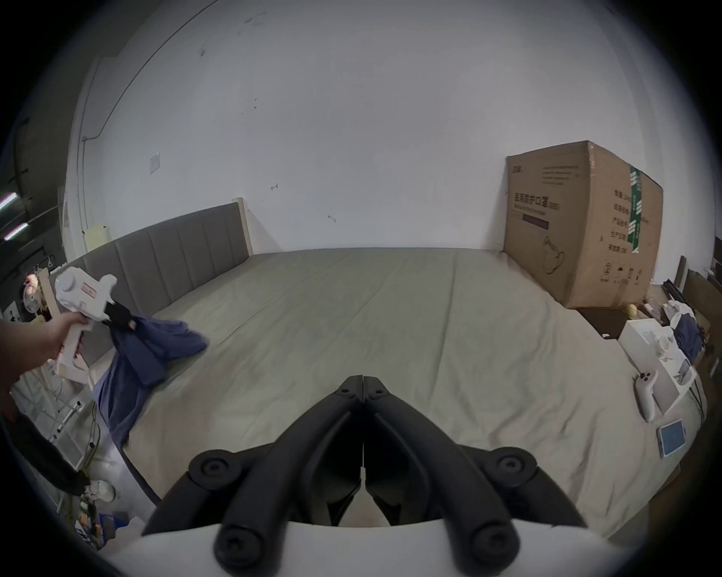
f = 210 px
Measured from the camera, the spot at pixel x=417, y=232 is 1055 millimetres away.
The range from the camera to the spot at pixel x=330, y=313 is 545 millimetres.
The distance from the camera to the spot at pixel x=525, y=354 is 334 millimetres.
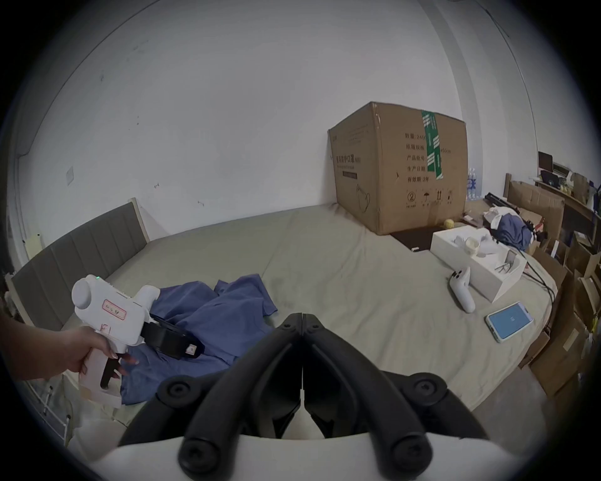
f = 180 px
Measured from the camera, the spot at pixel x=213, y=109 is 855 millimetres away.
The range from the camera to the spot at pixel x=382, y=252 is 523 millimetres.
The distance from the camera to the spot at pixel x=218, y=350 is 259 millimetres.
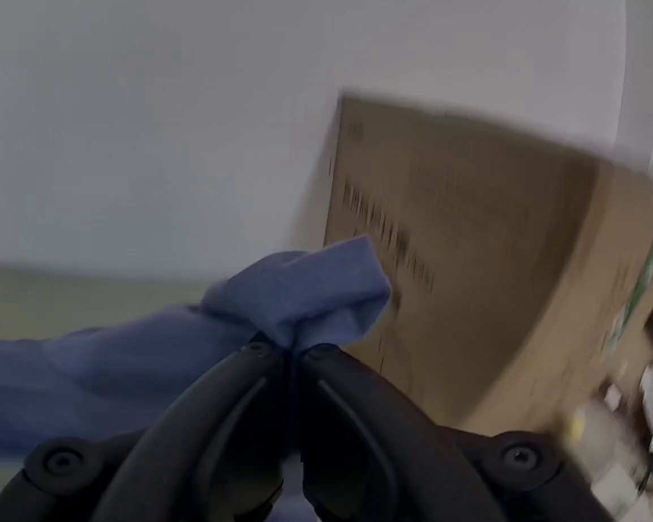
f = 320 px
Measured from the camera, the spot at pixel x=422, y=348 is 408 millimetres away.
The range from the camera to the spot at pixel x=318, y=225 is 838 millimetres.
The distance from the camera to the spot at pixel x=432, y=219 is 383 millimetres.
